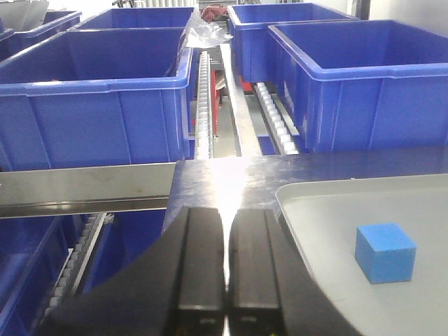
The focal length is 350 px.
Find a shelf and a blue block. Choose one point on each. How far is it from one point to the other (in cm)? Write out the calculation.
Shelf: at (85, 187), depth: about 62.0 cm
Blue block: at (384, 252), depth: about 26.0 cm
Gap in the image plane: about 35.8 cm
Depth gap = 62.0 - 26.0 = 36.0 cm
Total distance = sqrt(gap in the image plane^2 + depth gap^2) = sqrt(35.8^2 + 36.0^2) = 50.8 cm
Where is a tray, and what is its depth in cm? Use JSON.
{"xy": [316, 210], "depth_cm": 41.0}
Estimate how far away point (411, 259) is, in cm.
26.3
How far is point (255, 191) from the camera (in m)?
0.467
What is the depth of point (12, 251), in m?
1.215
